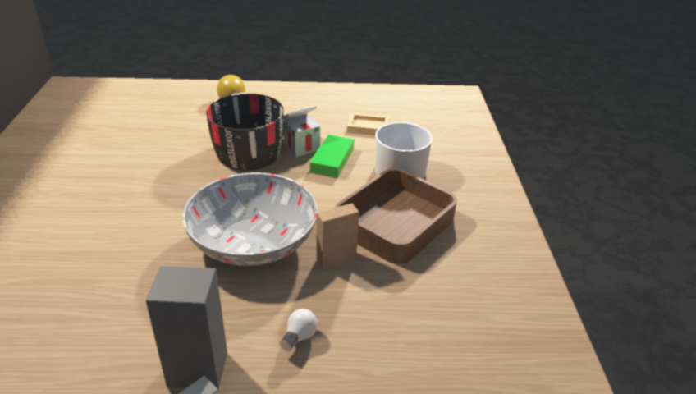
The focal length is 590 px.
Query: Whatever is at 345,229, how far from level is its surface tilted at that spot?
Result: about 90 deg
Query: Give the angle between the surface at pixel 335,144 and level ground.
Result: about 0 deg
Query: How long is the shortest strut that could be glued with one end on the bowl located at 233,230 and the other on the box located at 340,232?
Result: about 7 mm
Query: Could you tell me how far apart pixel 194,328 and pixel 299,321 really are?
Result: about 139 mm
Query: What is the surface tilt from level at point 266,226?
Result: about 0 deg
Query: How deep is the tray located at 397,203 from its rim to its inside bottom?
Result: about 32 mm
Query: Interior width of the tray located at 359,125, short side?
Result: about 38 mm
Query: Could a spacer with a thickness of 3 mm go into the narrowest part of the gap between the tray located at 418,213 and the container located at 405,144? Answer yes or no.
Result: yes
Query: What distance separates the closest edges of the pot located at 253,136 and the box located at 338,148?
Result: about 61 mm
